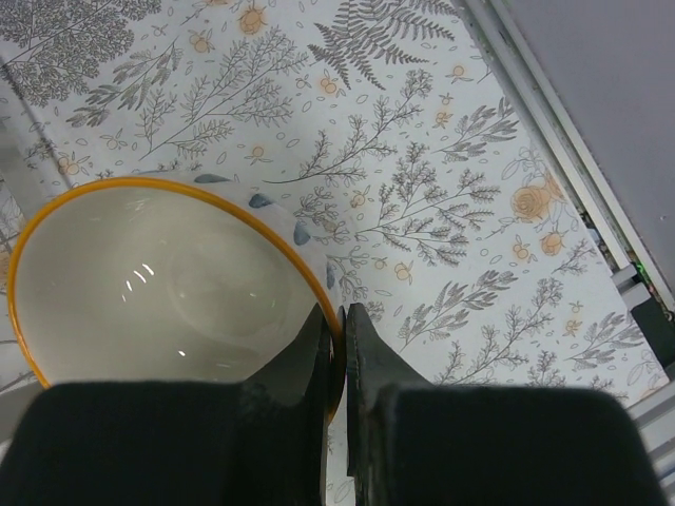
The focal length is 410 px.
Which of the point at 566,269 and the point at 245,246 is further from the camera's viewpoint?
the point at 566,269

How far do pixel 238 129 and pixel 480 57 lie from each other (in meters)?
0.21

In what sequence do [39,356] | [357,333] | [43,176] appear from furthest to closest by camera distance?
[43,176] → [39,356] → [357,333]

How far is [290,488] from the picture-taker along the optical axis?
2.05 inches

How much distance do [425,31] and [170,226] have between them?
0.957 ft

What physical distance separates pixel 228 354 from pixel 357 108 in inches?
9.43

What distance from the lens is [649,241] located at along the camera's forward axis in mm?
358

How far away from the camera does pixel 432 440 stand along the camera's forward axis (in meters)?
0.03

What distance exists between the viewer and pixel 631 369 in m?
0.34

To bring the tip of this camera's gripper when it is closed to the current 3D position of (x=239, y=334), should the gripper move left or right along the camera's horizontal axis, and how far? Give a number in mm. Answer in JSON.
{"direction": "left", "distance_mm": 41}

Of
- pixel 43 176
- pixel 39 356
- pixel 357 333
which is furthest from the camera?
pixel 43 176

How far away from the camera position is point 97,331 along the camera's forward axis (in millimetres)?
153

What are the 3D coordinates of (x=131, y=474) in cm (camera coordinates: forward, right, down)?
(3.0, -1.6, 1.6)

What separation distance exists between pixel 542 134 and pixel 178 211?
12.43 inches

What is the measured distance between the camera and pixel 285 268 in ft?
0.50

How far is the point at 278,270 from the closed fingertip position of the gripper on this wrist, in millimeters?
27

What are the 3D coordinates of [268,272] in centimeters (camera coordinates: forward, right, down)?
(15.6, -2.7, 0.6)

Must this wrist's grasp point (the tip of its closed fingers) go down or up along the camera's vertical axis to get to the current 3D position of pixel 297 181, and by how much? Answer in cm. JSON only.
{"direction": "up", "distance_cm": 8.0}

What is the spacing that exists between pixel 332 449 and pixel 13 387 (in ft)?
1.13

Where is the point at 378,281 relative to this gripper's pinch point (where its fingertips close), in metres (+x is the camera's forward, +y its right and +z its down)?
(0.185, 0.030, 0.001)

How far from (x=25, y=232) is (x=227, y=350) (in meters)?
0.08

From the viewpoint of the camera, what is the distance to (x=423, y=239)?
33.7 cm

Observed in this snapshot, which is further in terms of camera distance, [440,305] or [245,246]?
[440,305]

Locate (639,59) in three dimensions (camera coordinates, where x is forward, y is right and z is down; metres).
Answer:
(0.286, 0.209, -0.139)

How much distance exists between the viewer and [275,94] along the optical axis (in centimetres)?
33.3

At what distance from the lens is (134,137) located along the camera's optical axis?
0.33m

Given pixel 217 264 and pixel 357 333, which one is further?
pixel 217 264
